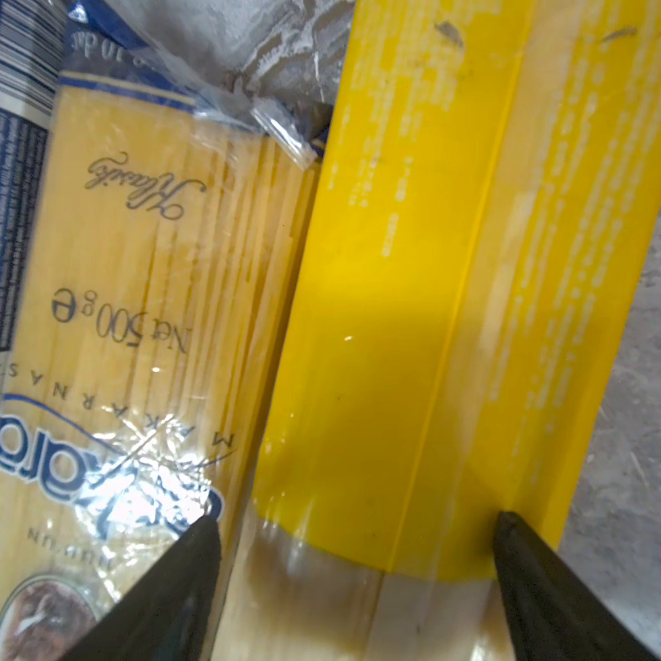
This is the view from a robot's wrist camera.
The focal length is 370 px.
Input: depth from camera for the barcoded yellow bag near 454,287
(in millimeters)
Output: 86 mm
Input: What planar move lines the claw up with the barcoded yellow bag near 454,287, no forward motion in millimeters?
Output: Right 24 mm and up 56 mm
